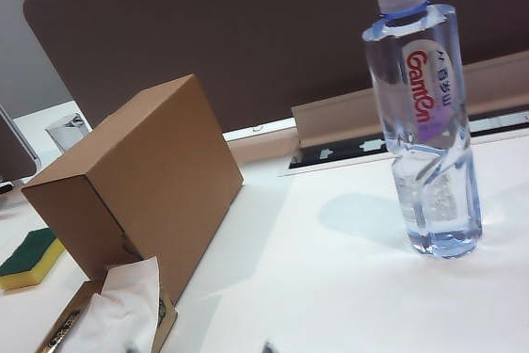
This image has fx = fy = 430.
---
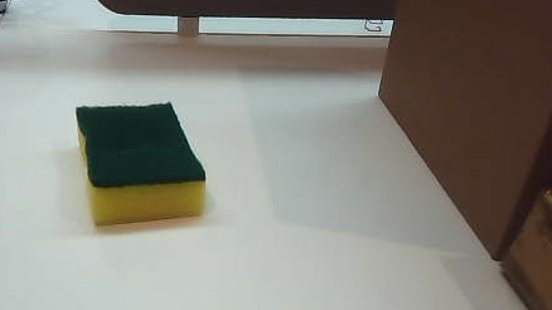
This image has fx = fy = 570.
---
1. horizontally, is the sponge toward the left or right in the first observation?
left
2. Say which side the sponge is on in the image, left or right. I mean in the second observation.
left
